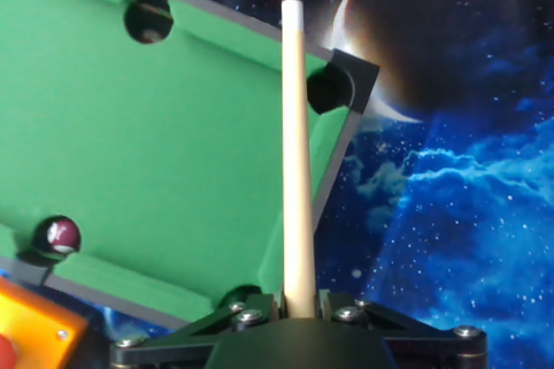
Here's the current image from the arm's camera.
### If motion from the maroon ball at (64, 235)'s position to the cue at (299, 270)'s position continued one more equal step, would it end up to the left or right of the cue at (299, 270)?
Right

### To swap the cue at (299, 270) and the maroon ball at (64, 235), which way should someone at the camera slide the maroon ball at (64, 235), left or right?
Right

